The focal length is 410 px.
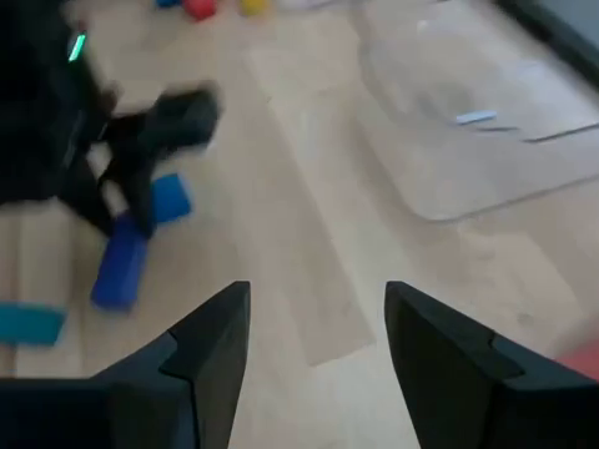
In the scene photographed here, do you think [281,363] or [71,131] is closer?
[71,131]

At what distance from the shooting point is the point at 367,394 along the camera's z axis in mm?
250

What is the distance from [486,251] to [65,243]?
325 mm

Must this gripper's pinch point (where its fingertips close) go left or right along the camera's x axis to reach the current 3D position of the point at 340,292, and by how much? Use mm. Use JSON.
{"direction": "right", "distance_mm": 23}

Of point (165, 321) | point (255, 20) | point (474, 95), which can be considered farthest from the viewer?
point (255, 20)

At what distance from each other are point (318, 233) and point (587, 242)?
0.649 ft

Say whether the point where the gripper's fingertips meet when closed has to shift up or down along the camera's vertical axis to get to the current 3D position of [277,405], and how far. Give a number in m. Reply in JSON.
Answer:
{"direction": "down", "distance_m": 0.092}

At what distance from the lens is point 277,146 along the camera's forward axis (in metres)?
0.37

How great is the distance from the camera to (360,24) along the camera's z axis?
474 millimetres

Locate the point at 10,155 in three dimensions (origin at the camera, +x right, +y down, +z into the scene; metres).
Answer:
(-0.134, -0.032, 0.181)

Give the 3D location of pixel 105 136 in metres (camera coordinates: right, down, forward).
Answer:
(-0.119, -0.054, 0.242)

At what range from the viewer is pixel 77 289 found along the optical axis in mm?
292

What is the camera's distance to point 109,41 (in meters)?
0.47

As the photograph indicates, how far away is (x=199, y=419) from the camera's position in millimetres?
60

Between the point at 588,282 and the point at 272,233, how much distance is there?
0.23 meters

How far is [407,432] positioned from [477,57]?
374 millimetres

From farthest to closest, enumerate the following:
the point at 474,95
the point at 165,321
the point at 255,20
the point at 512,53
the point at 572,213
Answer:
the point at 255,20 > the point at 512,53 > the point at 474,95 > the point at 572,213 > the point at 165,321

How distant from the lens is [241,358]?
3.52 inches

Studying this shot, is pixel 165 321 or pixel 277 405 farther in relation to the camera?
pixel 165 321

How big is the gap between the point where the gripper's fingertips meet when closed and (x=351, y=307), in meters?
0.18

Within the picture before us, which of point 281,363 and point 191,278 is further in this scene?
point 191,278

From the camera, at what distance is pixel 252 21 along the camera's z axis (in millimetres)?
483

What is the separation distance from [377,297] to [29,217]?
292 mm

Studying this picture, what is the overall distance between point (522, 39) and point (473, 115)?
14.2cm

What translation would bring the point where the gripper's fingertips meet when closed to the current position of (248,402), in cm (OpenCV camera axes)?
(-3.7, 9.1, 13.9)

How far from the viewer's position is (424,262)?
300 millimetres

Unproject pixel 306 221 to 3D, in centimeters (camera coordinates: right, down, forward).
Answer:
(0.5, -0.2, 32.3)
